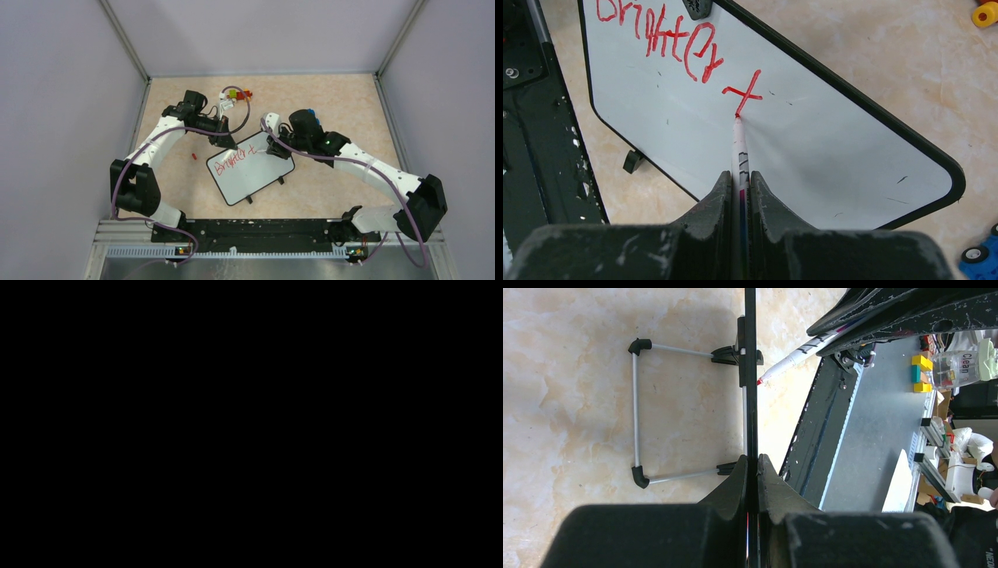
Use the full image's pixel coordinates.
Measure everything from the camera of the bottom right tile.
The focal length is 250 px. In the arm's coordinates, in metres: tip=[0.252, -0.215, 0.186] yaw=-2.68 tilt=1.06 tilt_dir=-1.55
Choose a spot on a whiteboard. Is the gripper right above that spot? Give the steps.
Whiteboard: at (750, 422)
Where the gripper would land: (662, 449)
Error right in the image ≈ -0.012 m, ignoring height (the point only appears right of the landing spot because of the viewpoint)
Error up in the image ≈ 0.021 m
Image right, in the arm's axes = (cos(yaw), sin(yaw)) = (cos(-2.68), sin(-2.68)) = (-0.895, -0.445)
Image up, in the arm's axes = (-sin(yaw), cos(yaw)) = (0.445, -0.895)
Move = error right * image right + error up * image up = -0.012 * (-0.895, -0.445) + 0.021 * (0.445, -0.895) = (0.020, -0.013) m
New position = tip + move = (0.252, -0.215) + (0.020, -0.013) = (0.272, -0.228) m
Length of the move = sqrt(0.020^2 + (-0.013)^2) = 0.024 m
Lined up (within 0.02 m)? 0.024 >= 0.02, so no
